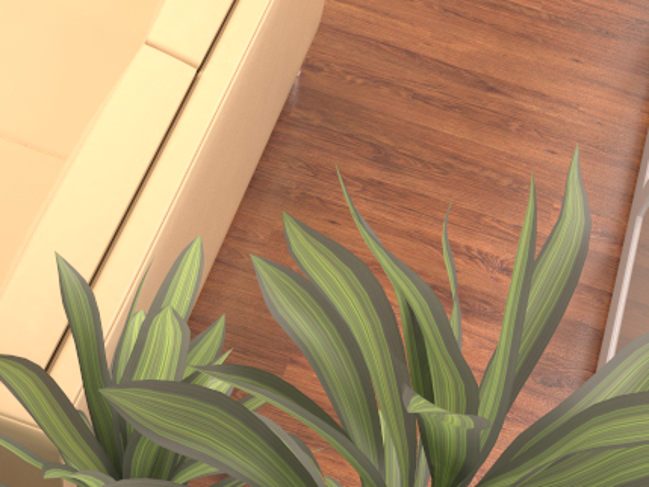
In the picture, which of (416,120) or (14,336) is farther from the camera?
(416,120)

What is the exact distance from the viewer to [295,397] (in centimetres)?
110

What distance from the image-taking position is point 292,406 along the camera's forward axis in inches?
40.7

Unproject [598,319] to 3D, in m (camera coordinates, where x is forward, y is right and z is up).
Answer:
(3.52, 0.72, -0.20)

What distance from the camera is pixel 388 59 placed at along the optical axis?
4002mm

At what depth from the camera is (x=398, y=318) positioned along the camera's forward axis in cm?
343

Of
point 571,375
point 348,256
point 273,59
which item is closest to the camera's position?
point 348,256

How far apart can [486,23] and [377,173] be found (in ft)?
2.42

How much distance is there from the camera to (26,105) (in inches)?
124

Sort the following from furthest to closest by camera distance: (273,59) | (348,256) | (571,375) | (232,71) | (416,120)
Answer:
(416,120), (571,375), (273,59), (232,71), (348,256)

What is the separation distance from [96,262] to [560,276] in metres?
1.39

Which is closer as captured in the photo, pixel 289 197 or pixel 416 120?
pixel 289 197

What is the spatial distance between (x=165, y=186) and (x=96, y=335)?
3.11 feet

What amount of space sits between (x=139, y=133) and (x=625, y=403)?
5.58 feet

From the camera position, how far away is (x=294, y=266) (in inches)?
137

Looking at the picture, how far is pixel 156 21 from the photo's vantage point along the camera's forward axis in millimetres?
2762

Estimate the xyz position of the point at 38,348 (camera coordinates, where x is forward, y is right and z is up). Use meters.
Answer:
(2.27, -0.49, -0.18)

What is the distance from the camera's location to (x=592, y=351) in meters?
3.46

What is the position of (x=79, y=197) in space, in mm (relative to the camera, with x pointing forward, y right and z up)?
(2462, -451, 84)

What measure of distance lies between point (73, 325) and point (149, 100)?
43.7 inches

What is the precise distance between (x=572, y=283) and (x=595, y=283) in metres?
2.49

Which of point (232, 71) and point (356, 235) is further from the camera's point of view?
point (356, 235)

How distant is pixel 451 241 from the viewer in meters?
3.61
